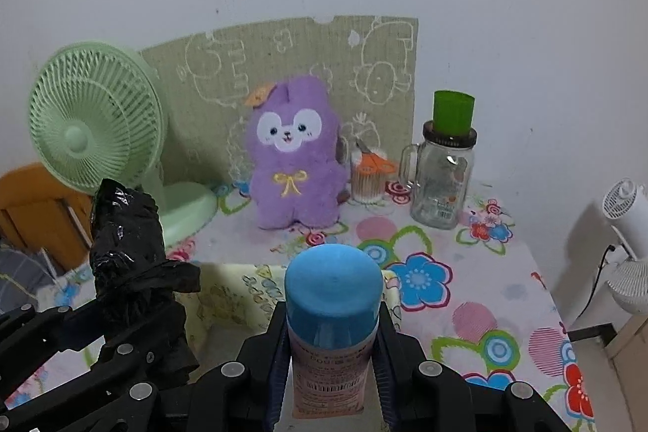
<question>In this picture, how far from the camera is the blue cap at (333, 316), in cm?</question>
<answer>Approximately 7.4 centimetres.</answer>
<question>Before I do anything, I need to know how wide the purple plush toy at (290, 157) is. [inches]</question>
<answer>Looks like 4.9 inches.</answer>
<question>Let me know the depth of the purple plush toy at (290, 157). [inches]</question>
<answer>15.6 inches.</answer>
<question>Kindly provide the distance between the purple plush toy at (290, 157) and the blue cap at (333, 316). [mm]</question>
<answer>Roughly 347 millimetres in a straight line.</answer>
